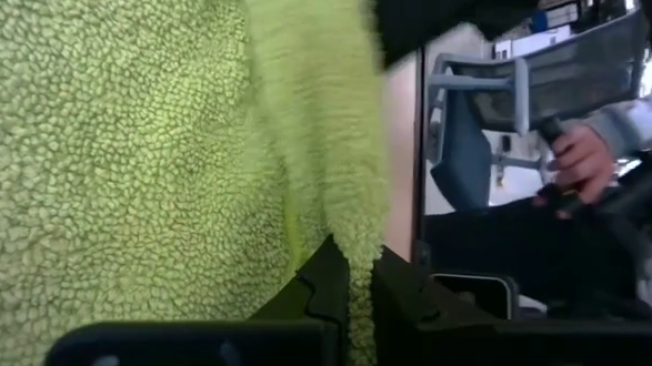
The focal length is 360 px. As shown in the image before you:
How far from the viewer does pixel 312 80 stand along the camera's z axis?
0.113 m

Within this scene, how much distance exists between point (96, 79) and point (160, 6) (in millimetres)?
27

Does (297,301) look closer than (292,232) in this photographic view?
Yes

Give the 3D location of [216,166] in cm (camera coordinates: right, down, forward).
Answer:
(-3.2, -0.5, 10.4)

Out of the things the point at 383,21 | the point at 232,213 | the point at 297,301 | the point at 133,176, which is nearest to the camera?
the point at 297,301

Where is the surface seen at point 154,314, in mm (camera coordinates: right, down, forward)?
(-42, 32, 86)

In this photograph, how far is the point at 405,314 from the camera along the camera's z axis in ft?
0.199

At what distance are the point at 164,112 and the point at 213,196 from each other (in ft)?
0.087

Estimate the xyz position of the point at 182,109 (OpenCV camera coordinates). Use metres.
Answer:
(-0.039, -0.020, 0.096)

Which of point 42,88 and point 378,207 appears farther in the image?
point 378,207

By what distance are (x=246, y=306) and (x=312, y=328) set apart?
78mm

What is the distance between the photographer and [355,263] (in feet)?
0.291

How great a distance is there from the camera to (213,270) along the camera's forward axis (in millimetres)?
99

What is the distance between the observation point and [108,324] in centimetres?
3.4

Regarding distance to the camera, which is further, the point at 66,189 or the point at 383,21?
the point at 383,21

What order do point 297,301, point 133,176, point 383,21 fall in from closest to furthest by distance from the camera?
1. point 297,301
2. point 133,176
3. point 383,21

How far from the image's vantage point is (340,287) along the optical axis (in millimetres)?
70

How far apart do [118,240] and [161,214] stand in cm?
1.2

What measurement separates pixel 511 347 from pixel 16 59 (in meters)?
0.095

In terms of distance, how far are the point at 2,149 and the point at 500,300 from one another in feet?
0.734

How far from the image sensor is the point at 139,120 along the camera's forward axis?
8.7 centimetres

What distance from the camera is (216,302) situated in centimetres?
9.9

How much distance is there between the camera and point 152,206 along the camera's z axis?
0.288 feet
